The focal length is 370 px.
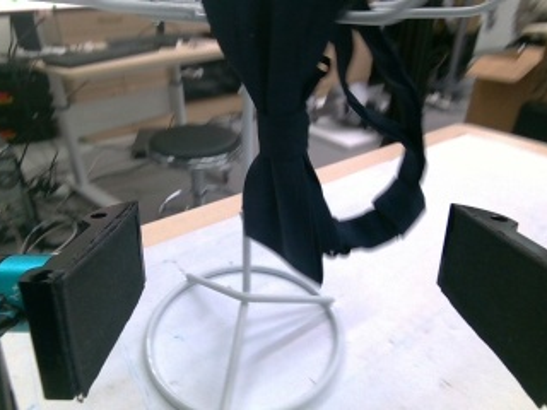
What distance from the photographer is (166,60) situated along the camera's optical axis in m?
1.321

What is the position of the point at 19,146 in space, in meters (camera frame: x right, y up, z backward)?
(-1.599, 0.372, -2.243)

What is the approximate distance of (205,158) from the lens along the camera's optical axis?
112.7 centimetres

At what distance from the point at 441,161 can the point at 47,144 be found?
8.123 ft

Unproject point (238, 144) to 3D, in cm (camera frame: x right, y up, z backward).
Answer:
(-11.6, 19.8, -121.1)

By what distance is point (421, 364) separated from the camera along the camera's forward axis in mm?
245

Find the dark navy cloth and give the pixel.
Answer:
(294,161)

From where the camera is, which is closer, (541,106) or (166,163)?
(166,163)

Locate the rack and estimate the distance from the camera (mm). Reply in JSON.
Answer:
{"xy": [248, 282], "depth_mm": 255}

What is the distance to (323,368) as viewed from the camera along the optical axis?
0.790 feet

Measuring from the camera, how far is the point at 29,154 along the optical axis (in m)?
2.141

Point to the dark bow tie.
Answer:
(286, 183)

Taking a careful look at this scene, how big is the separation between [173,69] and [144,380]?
72.94 inches

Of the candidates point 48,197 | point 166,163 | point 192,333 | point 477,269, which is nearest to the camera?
point 477,269

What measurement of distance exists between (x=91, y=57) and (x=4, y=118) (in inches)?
55.05

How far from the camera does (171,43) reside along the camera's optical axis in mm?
1549

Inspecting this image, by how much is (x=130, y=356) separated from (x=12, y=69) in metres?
2.530

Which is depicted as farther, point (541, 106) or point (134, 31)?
point (134, 31)

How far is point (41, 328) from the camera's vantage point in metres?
0.059

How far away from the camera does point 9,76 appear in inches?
82.69
